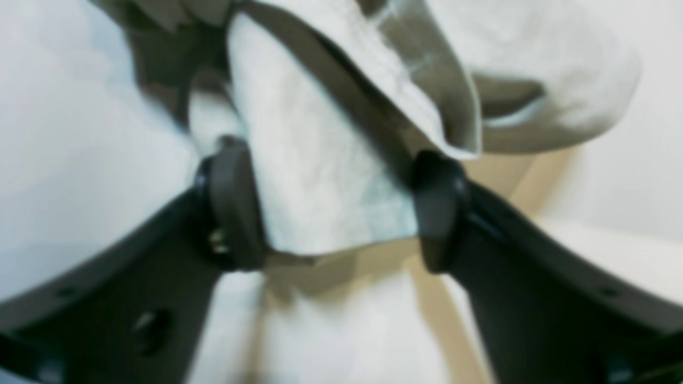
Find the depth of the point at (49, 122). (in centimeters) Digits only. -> 12.4
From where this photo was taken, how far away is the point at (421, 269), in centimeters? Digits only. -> 13.7
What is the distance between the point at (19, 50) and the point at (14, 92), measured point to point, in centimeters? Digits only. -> 1.9
